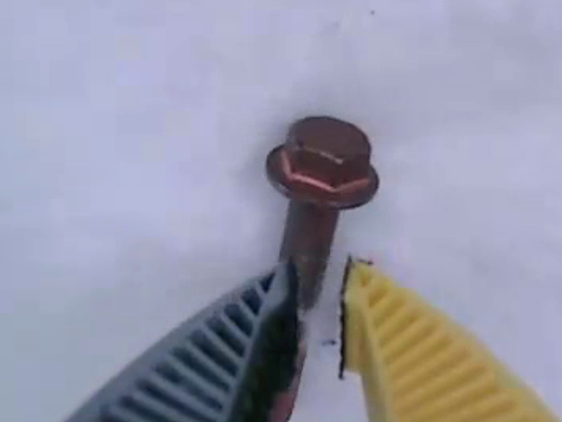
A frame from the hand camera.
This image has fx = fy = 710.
### Let me know the depth of the hex-headed bolt near 322,166. In centimeters, please. A rough figure will do. Digits only.
12

### what is distance of the surface at 431,176 to the camera
In centimeters, please. A rough figure will do. Digits only.
14

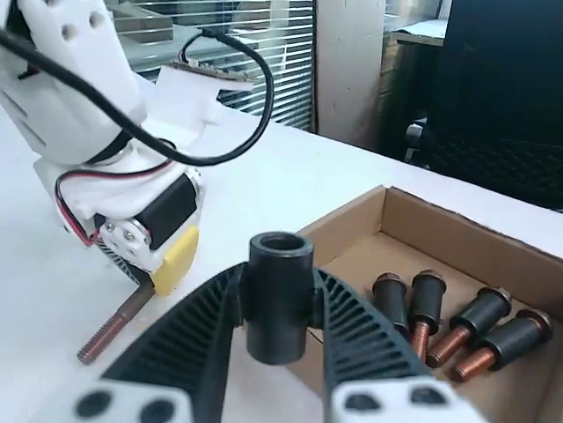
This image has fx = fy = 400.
### Let me know the depth of the surface at 464,35. In centimeters, please. A rough figure will do. Digits only.
63

### what is distance of the surface at 213,150 to the camera
In centimeters, please. A rough figure will do. Digits only.
41

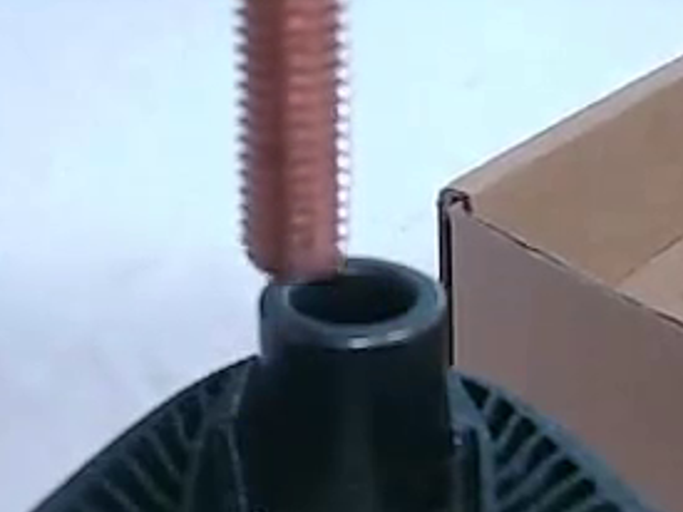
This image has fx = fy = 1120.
### Let me know the depth of the black sleeve near 351,446. In centimeters, please. A rough figure will do. Digits only.
11

### what is distance of the surface at 416,391 to the camera
In centimeters, please. A rough figure will do. Digits only.
11

